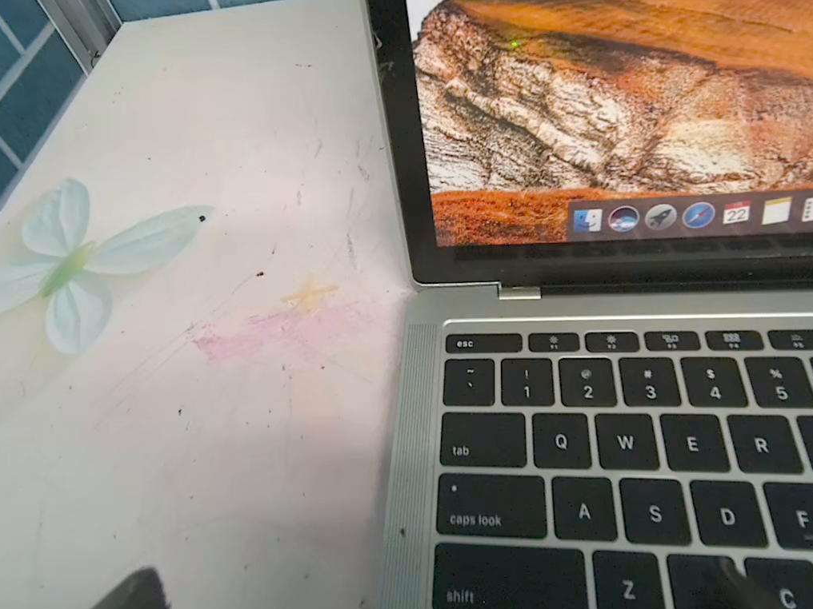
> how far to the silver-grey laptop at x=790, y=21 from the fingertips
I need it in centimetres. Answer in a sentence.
The gap between the jaw tips and the silver-grey laptop at x=790, y=21 is about 14.5 centimetres.
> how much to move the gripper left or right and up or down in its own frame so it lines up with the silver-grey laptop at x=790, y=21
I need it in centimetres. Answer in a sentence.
Move the gripper 8.9 centimetres to the right and 7.9 centimetres up.
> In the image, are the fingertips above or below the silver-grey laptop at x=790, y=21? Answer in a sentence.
The fingertips appear below the silver-grey laptop at x=790, y=21 in the image.
